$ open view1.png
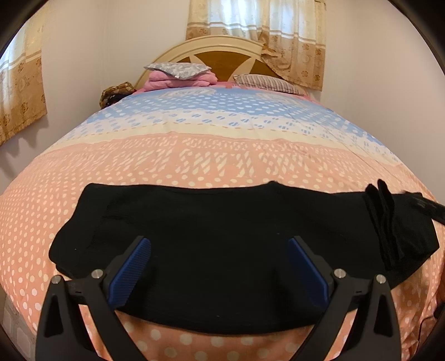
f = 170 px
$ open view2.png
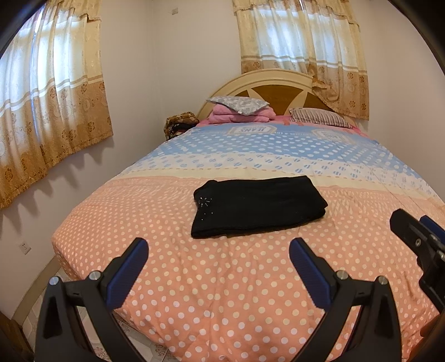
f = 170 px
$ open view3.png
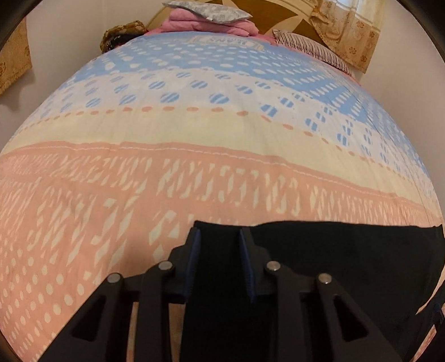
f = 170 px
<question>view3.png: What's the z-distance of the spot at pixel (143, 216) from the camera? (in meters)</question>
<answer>0.118 m</answer>
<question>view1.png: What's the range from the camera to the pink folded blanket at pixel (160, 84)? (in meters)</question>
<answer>1.079 m</answer>
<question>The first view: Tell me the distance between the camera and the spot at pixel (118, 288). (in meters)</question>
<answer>0.060 m</answer>
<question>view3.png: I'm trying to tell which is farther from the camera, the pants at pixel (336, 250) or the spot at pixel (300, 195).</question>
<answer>The spot at pixel (300, 195)</answer>
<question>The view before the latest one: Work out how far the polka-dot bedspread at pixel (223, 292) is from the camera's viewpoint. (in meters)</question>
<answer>0.217 m</answer>
